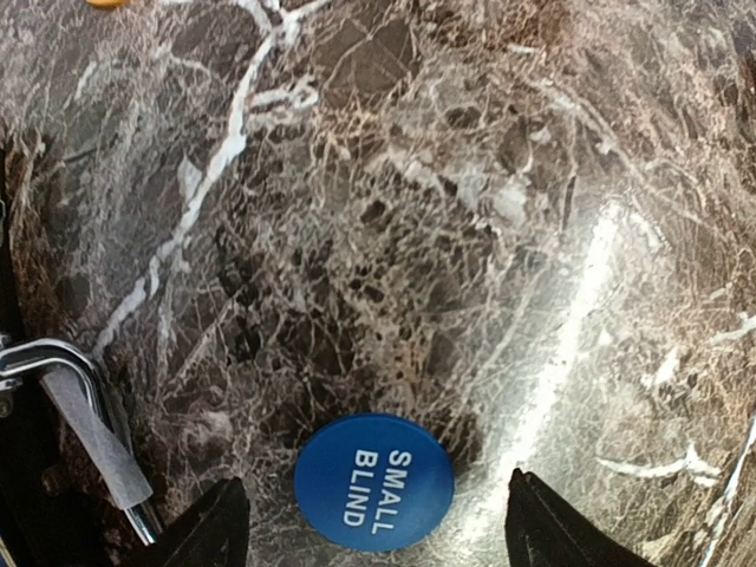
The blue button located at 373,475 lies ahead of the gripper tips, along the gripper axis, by 1.5 cm.
